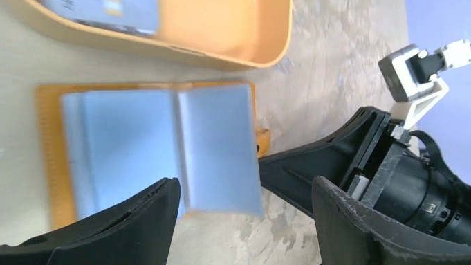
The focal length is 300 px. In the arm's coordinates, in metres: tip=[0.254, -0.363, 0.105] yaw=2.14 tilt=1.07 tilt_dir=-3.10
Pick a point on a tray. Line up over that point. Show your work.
Tray: at (226, 2)
Where the gripper would land: (160, 170)
Offset right in the picture ≈ 0.050 m
Offset up in the picture ≈ 0.138 m
Picture right, in the arm's axes = (cos(yaw), sin(yaw)) = (cos(2.14), sin(2.14)) = (-0.539, 0.842)
Picture up, in the arm's axes = (-sin(yaw), cos(yaw)) = (-0.842, -0.539)
Move = offset right × picture right + offset up × picture up = 0.050 × (-0.539, 0.842) + 0.138 × (-0.842, -0.539) = (-0.143, -0.032) m
Goal = tip + move = (0.254, -0.363) + (-0.143, -0.032) = (0.111, -0.395) m
Length of the move = √((-0.143)² + (-0.032)²) = 0.147 m
Lined up before moving (within 0.02 m)? 0.147 ≥ 0.02, so no
